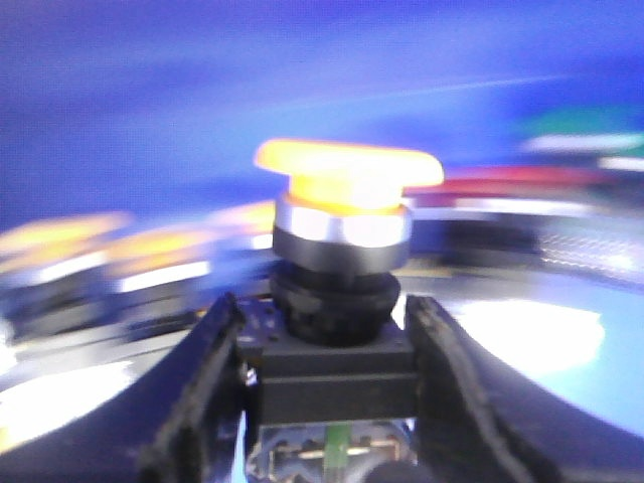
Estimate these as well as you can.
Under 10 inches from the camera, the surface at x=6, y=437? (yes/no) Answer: Yes.
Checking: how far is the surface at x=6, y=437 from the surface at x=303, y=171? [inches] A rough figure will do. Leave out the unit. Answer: 7
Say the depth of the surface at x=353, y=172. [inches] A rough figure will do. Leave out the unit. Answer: 4
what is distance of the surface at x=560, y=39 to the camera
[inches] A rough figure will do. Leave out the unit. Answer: 10
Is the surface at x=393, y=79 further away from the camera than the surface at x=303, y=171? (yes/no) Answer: Yes.
